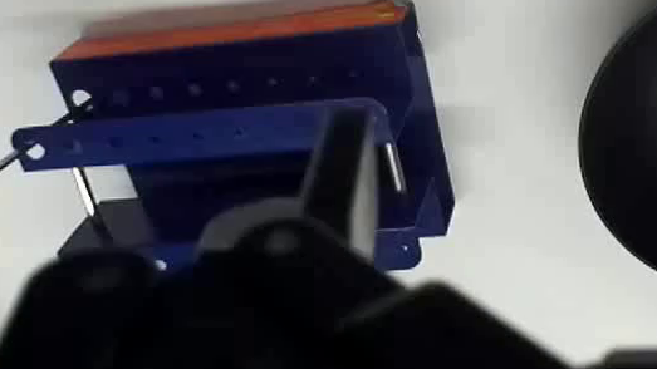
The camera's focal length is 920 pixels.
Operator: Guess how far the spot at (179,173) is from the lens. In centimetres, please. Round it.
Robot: 52 cm
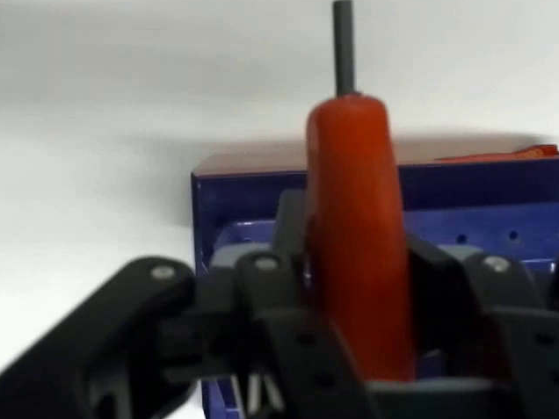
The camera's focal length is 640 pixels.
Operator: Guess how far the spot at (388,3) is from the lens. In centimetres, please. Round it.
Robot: 33 cm
